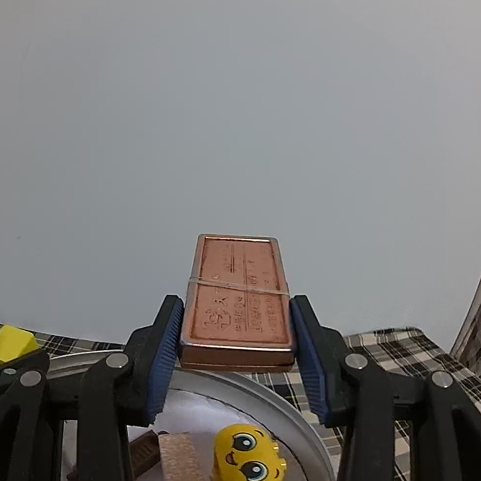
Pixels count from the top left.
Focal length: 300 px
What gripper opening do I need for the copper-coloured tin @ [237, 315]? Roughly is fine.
4 cm

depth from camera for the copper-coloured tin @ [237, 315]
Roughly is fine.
11 cm

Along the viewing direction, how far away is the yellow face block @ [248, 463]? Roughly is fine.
14 cm

